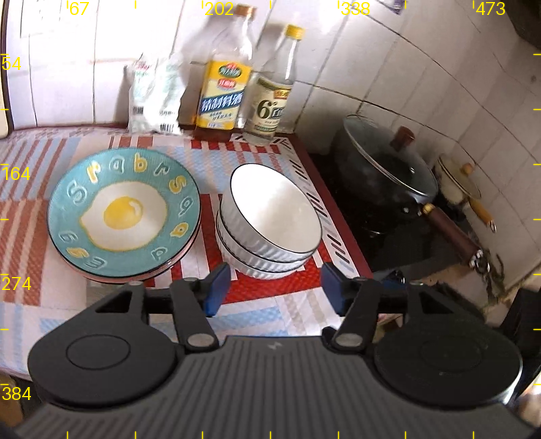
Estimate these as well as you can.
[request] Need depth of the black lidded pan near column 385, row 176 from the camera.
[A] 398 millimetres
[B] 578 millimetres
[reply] A
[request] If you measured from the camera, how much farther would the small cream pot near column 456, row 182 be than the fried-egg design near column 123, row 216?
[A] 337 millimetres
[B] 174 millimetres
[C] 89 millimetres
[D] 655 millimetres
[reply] A
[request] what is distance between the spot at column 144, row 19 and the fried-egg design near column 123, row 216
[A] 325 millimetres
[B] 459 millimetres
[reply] A
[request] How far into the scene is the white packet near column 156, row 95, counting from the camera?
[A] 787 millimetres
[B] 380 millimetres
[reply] B
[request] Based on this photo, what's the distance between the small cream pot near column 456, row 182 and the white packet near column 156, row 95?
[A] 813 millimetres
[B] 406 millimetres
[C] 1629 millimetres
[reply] A
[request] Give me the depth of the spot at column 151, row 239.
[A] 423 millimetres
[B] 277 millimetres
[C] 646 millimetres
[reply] B
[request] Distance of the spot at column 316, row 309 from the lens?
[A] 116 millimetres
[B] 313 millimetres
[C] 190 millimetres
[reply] B
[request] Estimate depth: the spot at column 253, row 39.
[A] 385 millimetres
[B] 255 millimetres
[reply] A
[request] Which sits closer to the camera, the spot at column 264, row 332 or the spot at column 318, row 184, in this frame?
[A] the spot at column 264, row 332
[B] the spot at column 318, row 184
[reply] A
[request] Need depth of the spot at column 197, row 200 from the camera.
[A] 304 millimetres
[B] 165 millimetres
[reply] A
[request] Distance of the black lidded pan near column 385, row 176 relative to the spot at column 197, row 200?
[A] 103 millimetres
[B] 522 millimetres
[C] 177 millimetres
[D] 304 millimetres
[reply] D
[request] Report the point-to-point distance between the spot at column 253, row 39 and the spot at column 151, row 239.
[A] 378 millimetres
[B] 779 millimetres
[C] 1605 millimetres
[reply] A
